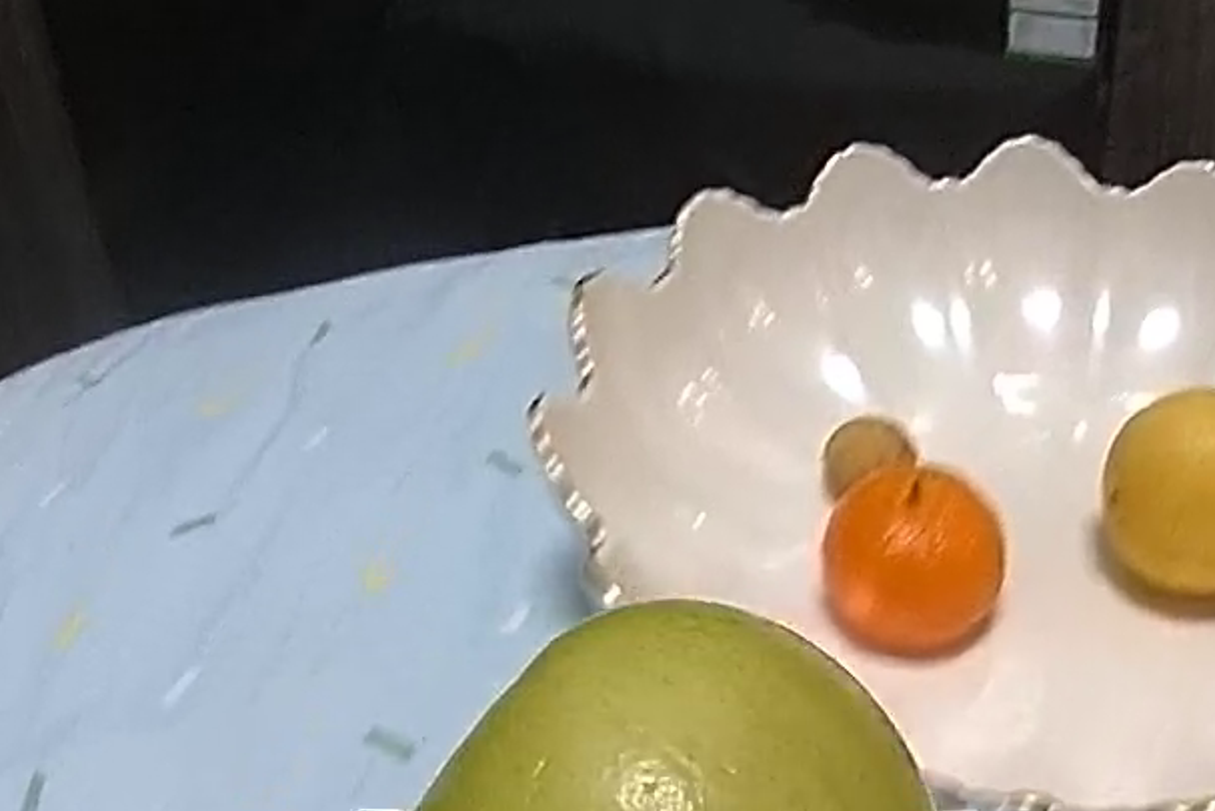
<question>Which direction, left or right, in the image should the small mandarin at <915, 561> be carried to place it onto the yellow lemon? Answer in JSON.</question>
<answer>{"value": "right"}</answer>
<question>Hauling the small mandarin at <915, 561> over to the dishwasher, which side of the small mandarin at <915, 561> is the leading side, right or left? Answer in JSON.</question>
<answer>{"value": "left"}</answer>
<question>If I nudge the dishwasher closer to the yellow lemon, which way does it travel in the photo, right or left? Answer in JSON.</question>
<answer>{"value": "right"}</answer>
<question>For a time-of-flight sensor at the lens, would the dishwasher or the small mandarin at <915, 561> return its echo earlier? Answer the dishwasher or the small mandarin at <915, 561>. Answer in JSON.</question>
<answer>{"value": "the small mandarin"}</answer>
